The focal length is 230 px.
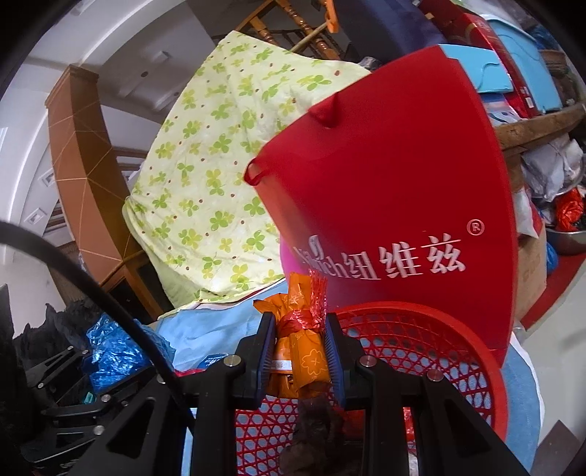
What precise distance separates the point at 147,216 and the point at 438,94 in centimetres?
138.4

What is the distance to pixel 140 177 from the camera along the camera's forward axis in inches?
41.76

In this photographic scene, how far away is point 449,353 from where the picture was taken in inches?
5.87

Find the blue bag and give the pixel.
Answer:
(117, 351)

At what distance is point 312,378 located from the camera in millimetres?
86

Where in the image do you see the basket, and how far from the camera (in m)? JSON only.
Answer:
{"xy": [439, 351], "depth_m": 0.161}

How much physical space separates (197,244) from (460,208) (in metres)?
1.14

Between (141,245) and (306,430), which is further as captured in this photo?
(141,245)

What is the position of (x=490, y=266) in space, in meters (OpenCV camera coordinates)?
(0.158, 0.006, 0.133)

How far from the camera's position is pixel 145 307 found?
105.0 centimetres

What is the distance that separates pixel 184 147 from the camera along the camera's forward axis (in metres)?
1.00

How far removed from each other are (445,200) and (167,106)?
3.90 m

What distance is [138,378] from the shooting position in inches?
3.94

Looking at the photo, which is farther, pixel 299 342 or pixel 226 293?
pixel 226 293

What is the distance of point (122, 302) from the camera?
1.05 metres

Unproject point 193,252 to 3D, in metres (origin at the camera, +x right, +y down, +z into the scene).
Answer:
(-0.527, -0.031, 1.067)

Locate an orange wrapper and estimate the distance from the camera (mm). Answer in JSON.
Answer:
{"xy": [303, 351], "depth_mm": 95}

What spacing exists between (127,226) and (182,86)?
8.866ft

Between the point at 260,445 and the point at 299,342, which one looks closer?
the point at 299,342

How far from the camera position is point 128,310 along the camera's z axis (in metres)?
1.06
